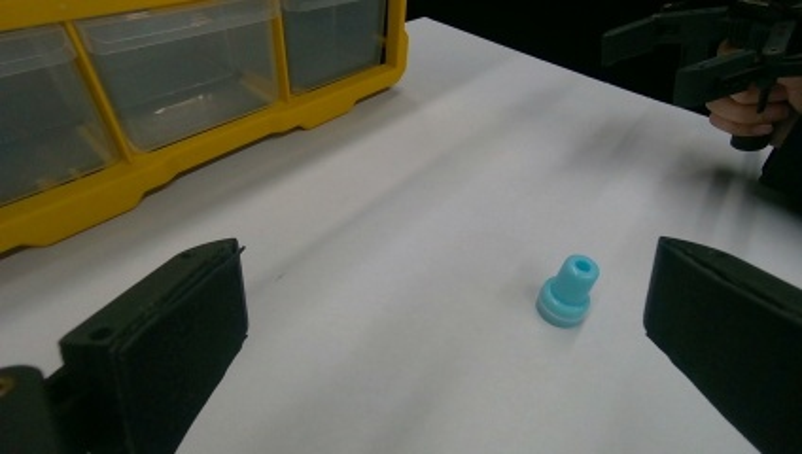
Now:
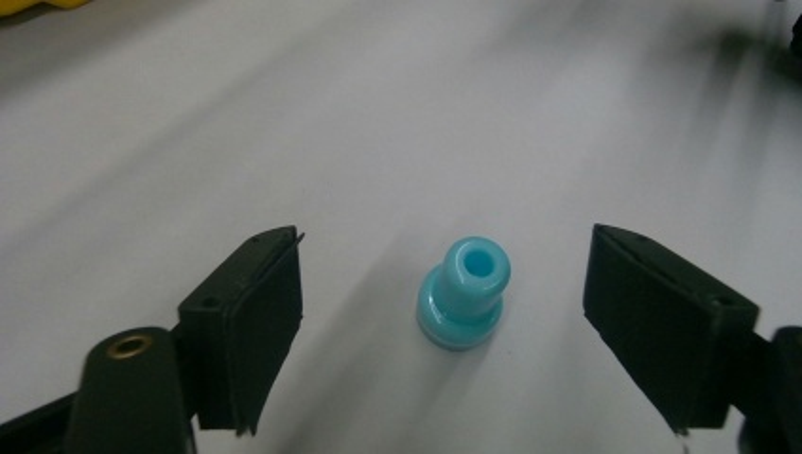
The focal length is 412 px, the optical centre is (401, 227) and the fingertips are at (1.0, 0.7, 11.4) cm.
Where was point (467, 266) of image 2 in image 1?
[577, 266]
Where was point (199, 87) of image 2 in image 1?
[388, 177]
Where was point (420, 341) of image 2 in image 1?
[541, 321]
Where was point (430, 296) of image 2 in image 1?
[549, 290]
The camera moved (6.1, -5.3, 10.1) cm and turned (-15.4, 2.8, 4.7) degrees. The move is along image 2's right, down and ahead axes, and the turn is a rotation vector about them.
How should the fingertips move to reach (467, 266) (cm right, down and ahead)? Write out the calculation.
Match in image 1: (577, 266)
Lens distortion: small
Corrected for the turn = (577, 266) rotated by (15.4, -2.8, -4.7) degrees = (554, 141)
Disparity in y = 141 − 266 = -125 px
Pixels from centre = 141 − 227 = -86 px
Depth = (focal length × move down − pixels from centre × move ahead) ÷ disparity = (412 × (-5.3) − (-86) × 10.1) ÷ (-125) = (-2183.6 − (-868.6)) ÷ (-125) = -1315 ÷ (-125) = 10.5 cm
Right of the camera = (x − centre x) × depth ÷ focal length = (467 − 401) × 10.5 ÷ 412 = 1.7 cm
Down from the camera = (y − centre y) × depth ÷ focal length = (266 − 227) × 10.5 ÷ 412 = 1.0 cm
Offset = (right, down, depth) − fingertips = (1.7, 1.0, 10.5) − (1.0, 0.7, 11.4) = (0.7, 0.3, -0.9) cm
Between the fingers? yes
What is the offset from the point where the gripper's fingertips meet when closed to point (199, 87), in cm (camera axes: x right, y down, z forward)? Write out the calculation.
Match in image 1: (388, 177)
Lens distortion: small
Corrected for the turn = (388, 177) rotated by (15.4, -2.8, -4.7) degrees = (357, 60)
Disparity in x = 357 − 199 = 158 px
Pixels from centre = 357 − 401 = -44 px
Depth = (focal length × move right − pixels from centre × move ahead) ÷ disparity = (412 × 6.1 − (-44) × 10.1) ÷ 158 = (2513.2 − (-444.4)) ÷ 158 = 2957.6 ÷ 158 = 18.7 cm
Right of the camera = (x − centre x) × depth ÷ focal length = (199 − 401) × 18.7 ÷ 412 = -9.2 cm
Down from the camera = (y − centre y) × depth ÷ focal length = (87 − 227) × 18.7 ÷ 412 = -6.4 cm
Offset = (right, down, depth) − fingertips = (-9.2, -6.4, 18.7) − (1.0, 0.7, 11.4) = (-10.2, -7.1, 7.3) cm
Between the fingers? no
